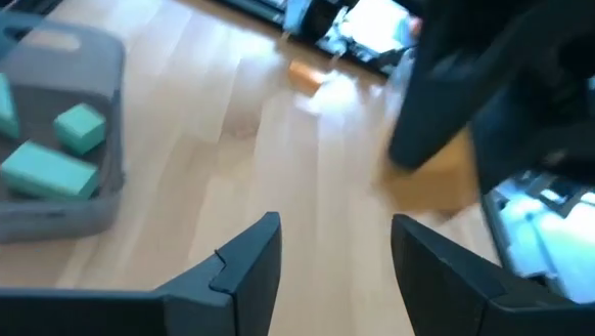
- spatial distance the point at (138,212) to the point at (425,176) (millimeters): 296
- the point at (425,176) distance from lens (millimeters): 121
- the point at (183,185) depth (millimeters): 369
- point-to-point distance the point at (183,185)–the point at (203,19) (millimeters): 327
